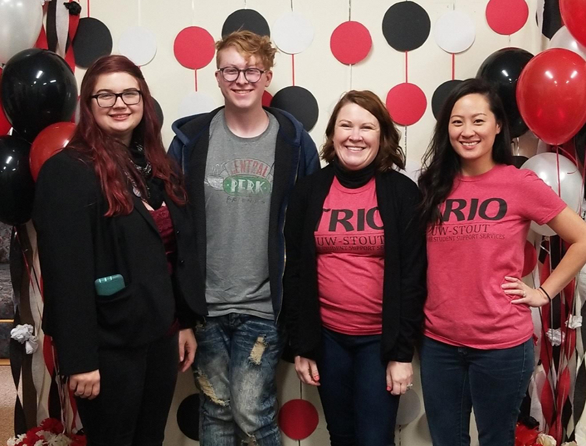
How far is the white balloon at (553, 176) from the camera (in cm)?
175.3
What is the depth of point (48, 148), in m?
1.701
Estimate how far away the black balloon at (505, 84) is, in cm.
176.8
